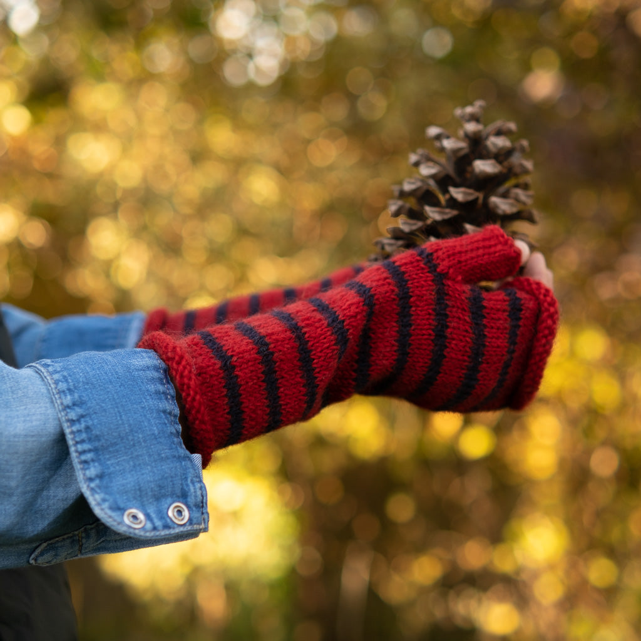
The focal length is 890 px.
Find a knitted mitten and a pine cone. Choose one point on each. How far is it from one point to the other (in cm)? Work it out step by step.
Knitted mitten: at (370, 345), depth ≈ 48.8 cm
Pine cone: at (462, 184), depth ≈ 53.2 cm
Offset across the image ≈ 11.1 cm
Depth offset = 53.2 - 48.8 = 4.4 cm
Straight-line distance = sqrt(offset across the image^2 + depth offset^2) = sqrt(11.1^2 + 4.4^2) = 11.9 cm
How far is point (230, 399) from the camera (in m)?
0.445
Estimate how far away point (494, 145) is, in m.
0.522
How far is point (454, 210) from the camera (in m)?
0.520
